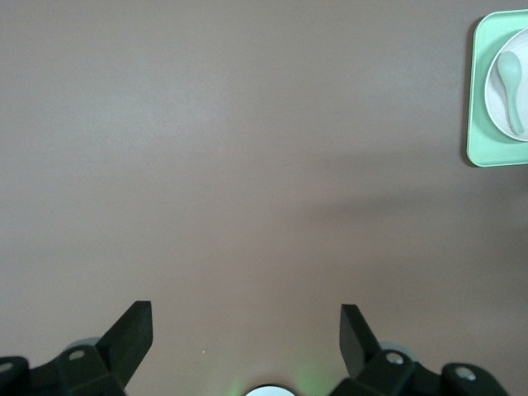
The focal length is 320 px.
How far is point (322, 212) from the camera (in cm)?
62.4
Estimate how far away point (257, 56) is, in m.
0.563
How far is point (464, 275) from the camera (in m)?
0.655
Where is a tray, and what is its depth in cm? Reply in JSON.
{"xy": [490, 148], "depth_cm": 59.9}
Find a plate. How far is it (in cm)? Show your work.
Location: (499, 110)
Endpoints: (506, 42), (506, 134)
Size in pixels = 134 - 42 = 92 px
Real size ≈ 16.1 cm
Distance from the camera = focal length × real size / size in pixels = 320 × 16.1 / 92 = 56.0 cm
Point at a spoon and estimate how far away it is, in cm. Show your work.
Location: (508, 63)
Endpoints: (508, 51), (511, 128)
Size in pixels = √((511 - 508)² + (128 - 51)²) = 77 px
Real size ≈ 13.5 cm
Distance from the camera = focal length × real size / size in pixels = 320 × 13.5 / 77 = 56.1 cm
